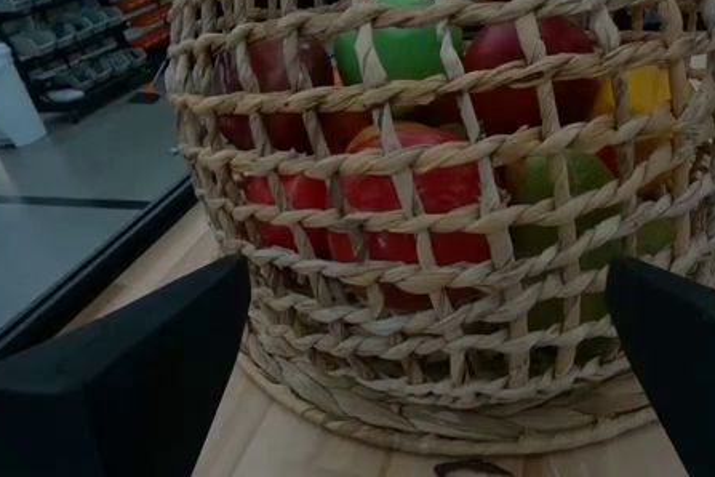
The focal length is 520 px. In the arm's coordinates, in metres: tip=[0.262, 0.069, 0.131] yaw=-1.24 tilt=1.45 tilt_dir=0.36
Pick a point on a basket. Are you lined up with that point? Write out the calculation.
Basket: at (429, 340)
Spot straight below the gripper: below the image
Offset right in the image ≈ -0.009 m
Offset up in the image ≈ 0.067 m
Image right, in the arm's axes = (cos(yaw), sin(yaw)) = (cos(-1.24), sin(-1.24)) = (0.325, -0.946)
Image up, in the arm's axes = (-sin(yaw), cos(yaw)) = (0.946, 0.325)
Move = offset right * image right + offset up * image up = -0.009 * (0.325, -0.946) + 0.067 * (0.946, 0.325) = (0.060, 0.030) m
Target = tip + move = (0.262, 0.069) + (0.060, 0.030) = (0.322, 0.099) m
Length of the move = sqrt(0.060^2 + 0.030^2) = 0.067 m
Lined up (within 0.02 m)? 0.067 >= 0.02, so no
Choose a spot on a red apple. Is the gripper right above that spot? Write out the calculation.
Red apple: at (504, 106)
Spot straight below the gripper: below the image
Offset right in the image ≈ 0.030 m
Offset up in the image ≈ 0.084 m
Image right, in the arm's axes = (cos(yaw), sin(yaw)) = (cos(-1.24), sin(-1.24)) = (0.325, -0.946)
Image up, in the arm's axes = (-sin(yaw), cos(yaw)) = (0.946, 0.325)
Move = offset right * image right + offset up * image up = 0.030 * (0.325, -0.946) + 0.084 * (0.946, 0.325) = (0.089, -0.001) m
Target = tip + move = (0.262, 0.069) + (0.089, -0.001) = (0.351, 0.068) m
Length of the move = sqrt(0.089^2 + (-0.001)^2) = 0.089 m
Lined up (within 0.02 m)? 0.089 >= 0.02, so no
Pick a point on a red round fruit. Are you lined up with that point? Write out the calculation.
Red round fruit: at (304, 189)
Spot straight below the gripper: below the image
Offset right in the image ≈ -0.049 m
Offset up in the image ≈ 0.094 m
Image right, in the arm's axes = (cos(yaw), sin(yaw)) = (cos(-1.24), sin(-1.24)) = (0.325, -0.946)
Image up, in the arm's axes = (-sin(yaw), cos(yaw)) = (0.946, 0.325)
Move = offset right * image right + offset up * image up = -0.049 * (0.325, -0.946) + 0.094 * (0.946, 0.325) = (0.073, 0.077) m
Target = tip + move = (0.262, 0.069) + (0.073, 0.077) = (0.335, 0.146) m
Length of the move = sqrt(0.073^2 + 0.077^2) = 0.106 m
Lined up (within 0.02 m)? 0.106 >= 0.02, so no
